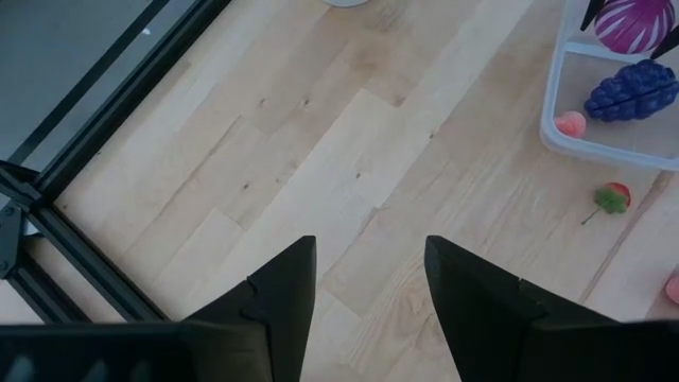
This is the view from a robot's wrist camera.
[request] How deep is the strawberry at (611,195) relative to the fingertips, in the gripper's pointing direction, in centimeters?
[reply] Still 18.2 centimeters.
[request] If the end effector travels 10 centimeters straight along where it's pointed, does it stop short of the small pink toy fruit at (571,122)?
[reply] yes
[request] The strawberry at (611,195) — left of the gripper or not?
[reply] no
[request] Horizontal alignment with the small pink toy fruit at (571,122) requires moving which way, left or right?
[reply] I'm going with right.
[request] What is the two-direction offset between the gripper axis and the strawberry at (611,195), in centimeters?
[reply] Move 22.4 centimeters right and 4.7 centimeters down.
